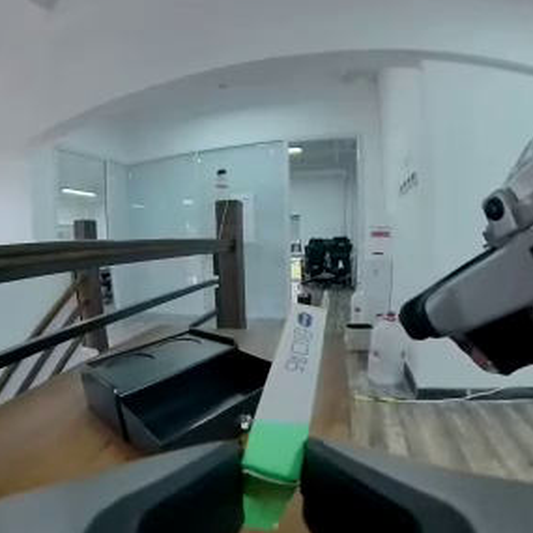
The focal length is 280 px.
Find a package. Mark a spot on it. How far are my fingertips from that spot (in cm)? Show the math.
Where the fingertips would meet: at (288, 430), depth ≈ 11.0 cm
Package: at (287, 404), depth ≈ 11.0 cm
Forward = object depth - fingertip depth = 11.0 - 11.0 = 0.0 cm
Right of the fingertips ≈ -0.1 cm
Down from the fingertips ≈ -1.1 cm
Distance = √(forward² + right² + down²) = √(0.0² + (-0.1)² + (-1.1)²) = 1.1 cm
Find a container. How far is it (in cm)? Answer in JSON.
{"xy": [169, 389], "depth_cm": 39.4}
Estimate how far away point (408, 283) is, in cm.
211.2
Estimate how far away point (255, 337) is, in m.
0.775
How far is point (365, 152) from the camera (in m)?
2.978
